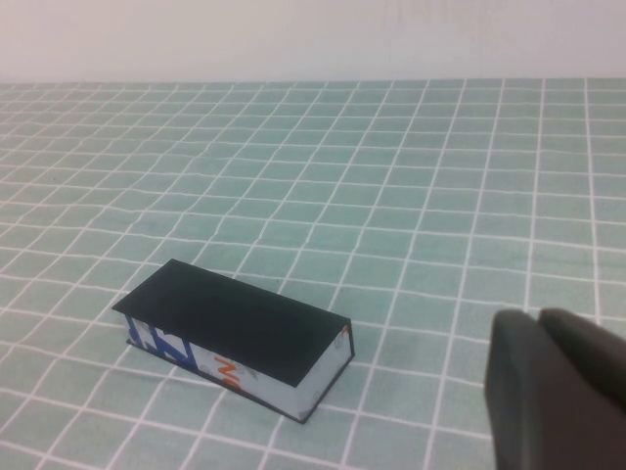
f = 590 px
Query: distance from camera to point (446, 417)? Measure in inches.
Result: 14.3 inches
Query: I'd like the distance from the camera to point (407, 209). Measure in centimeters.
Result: 55.3 centimeters
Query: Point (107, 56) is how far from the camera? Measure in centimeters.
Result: 94.2 centimeters
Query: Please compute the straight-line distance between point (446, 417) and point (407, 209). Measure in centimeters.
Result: 23.5 centimeters
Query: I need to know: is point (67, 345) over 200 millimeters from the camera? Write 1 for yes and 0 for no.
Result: 1
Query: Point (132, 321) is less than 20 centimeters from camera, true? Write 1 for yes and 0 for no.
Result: 0
